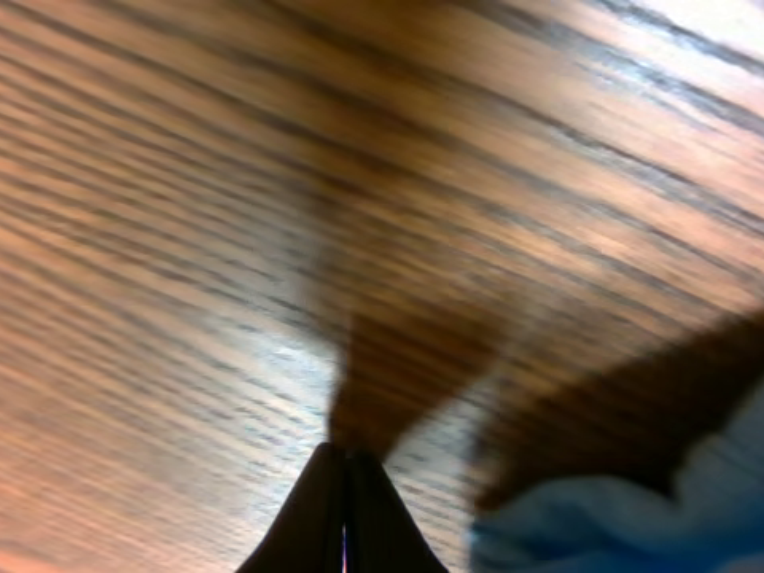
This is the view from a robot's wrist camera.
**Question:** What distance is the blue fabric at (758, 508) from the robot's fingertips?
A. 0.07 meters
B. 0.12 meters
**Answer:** A

